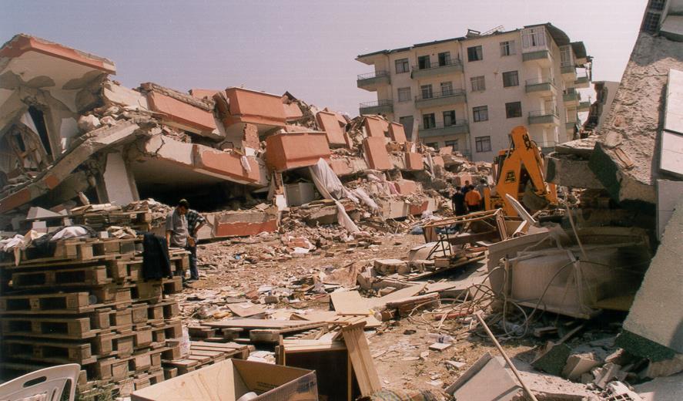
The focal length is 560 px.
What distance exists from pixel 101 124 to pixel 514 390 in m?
11.8

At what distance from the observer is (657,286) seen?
177 inches

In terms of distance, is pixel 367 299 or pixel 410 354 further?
pixel 367 299

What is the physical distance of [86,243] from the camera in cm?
504

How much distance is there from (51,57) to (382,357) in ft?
35.2

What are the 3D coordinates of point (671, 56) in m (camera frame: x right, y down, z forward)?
(4.14, -1.81, 7.05)

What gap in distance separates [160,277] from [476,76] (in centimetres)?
4453

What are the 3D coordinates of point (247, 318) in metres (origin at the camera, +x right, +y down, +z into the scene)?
(-1.31, 1.63, 7.80)

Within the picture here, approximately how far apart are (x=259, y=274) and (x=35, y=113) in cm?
722

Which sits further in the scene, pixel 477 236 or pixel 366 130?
pixel 366 130

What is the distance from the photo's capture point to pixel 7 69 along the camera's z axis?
12617mm

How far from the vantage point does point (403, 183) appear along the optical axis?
25516 mm

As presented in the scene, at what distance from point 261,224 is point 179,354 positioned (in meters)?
10.7

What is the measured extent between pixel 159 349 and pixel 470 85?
146ft

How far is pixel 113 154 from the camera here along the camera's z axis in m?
13.7

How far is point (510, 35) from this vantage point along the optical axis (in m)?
44.7

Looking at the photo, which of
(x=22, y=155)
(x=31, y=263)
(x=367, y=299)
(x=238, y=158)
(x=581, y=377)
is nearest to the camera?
(x=581, y=377)

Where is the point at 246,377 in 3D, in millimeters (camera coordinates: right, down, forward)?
(-641, 1186, 3764)

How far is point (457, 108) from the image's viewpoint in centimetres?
4747

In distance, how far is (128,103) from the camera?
569 inches

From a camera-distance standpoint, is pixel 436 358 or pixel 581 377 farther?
pixel 436 358

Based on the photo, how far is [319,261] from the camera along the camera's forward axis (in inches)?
522

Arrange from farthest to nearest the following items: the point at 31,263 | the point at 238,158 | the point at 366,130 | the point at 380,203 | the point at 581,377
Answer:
the point at 366,130 → the point at 380,203 → the point at 238,158 → the point at 31,263 → the point at 581,377
